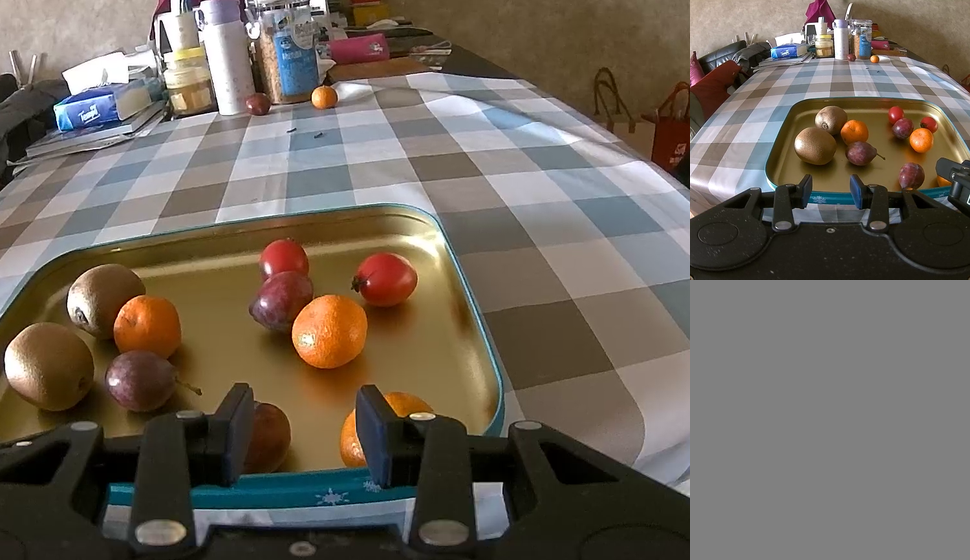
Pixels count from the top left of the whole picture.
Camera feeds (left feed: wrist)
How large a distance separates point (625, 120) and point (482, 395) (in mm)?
2094

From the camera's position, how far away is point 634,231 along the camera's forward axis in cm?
33.9

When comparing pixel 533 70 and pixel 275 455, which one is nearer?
pixel 275 455

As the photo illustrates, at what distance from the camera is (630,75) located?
173.7 cm

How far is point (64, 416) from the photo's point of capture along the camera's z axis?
0.238 m

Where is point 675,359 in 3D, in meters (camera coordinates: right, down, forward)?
(0.193, 0.046, 0.230)

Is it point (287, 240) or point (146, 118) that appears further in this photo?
point (146, 118)

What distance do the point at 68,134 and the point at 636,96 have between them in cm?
219.2

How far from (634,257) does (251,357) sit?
0.278m

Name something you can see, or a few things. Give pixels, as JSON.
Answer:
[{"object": "half-hidden tangerine", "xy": [351, 441]}]

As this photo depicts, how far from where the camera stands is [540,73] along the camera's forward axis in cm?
174.9

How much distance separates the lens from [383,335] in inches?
10.84

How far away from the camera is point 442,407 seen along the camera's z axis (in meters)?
0.229

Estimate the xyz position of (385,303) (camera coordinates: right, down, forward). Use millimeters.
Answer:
(24, 14, 285)

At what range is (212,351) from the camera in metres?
0.277

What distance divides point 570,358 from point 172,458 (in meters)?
0.232

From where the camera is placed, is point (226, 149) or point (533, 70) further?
point (533, 70)

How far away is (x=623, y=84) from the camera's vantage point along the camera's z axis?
5.793ft
